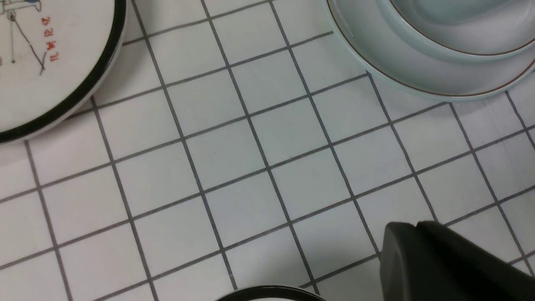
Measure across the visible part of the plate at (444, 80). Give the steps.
Real size ≈ 13.7 cm
Edges: (333, 29), (516, 83)
Size in pixels = √((516 − 333)² + (83 − 29)²) = 191 px
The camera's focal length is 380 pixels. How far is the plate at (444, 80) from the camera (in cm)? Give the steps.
Distance from the camera = focal length × real size / size in pixels = 380 × 13.7 / 191 = 27.3 cm
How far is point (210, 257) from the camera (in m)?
0.243
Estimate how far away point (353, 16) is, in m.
0.276
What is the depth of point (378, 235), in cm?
25.6
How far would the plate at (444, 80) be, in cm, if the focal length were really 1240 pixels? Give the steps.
Distance from the camera = focal length × real size / size in pixels = 1240 × 13.7 / 191 = 88.9 cm
